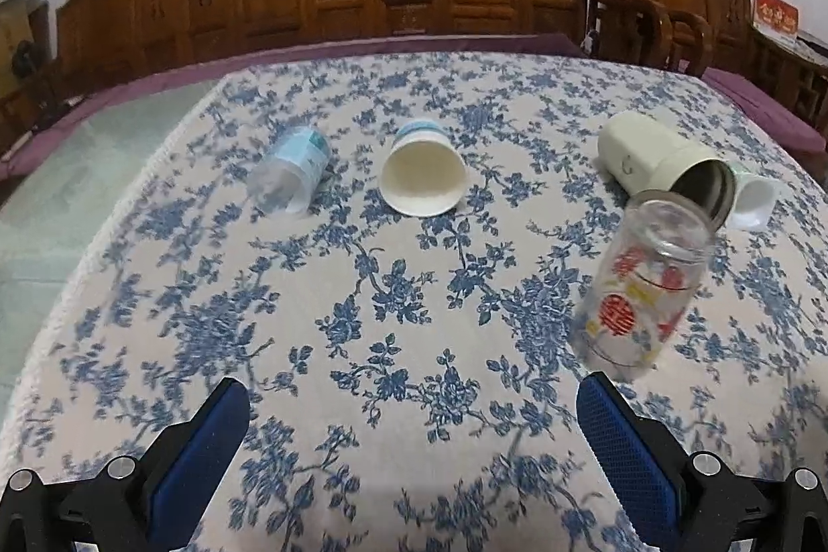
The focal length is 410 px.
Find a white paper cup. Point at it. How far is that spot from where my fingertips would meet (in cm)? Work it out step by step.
Where the fingertips would meet: pixel (413, 370), depth ≈ 13.1 cm
White paper cup: pixel (424, 172), depth ≈ 32.8 cm
Ahead = object depth − fingertip depth = 32.8 − 13.1 = 19.7 cm
Right of the fingertips ≈ 0.8 cm
Down from the fingertips ≈ -10.9 cm
Distance = √(ahead² + right² + down²) = √(19.7² + 0.8² + (-10.9)²) = 22.5 cm
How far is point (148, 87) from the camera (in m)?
1.097
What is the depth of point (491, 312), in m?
0.270
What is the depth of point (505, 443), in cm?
20.6
